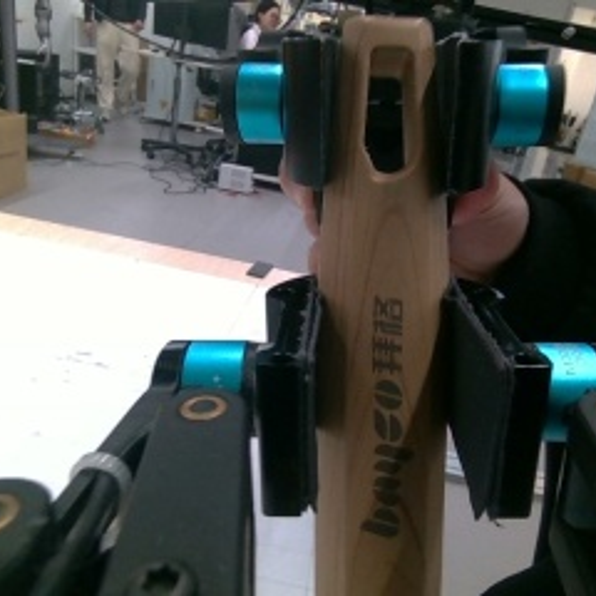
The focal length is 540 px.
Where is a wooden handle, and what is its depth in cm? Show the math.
Location: (383, 227)
Opposite edges: (326, 306), (440, 307)
Size in pixels = sqrt((440 - 326)**2 + (307 - 306)**2) = 114 px
True size ~ 1.8 cm
Distance from the camera = focal length * true size / size in pixels = 540 * 1.8 / 114 = 8.5 cm
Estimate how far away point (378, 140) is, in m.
0.090
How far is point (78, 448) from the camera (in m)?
0.303
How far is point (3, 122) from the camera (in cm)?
236.6
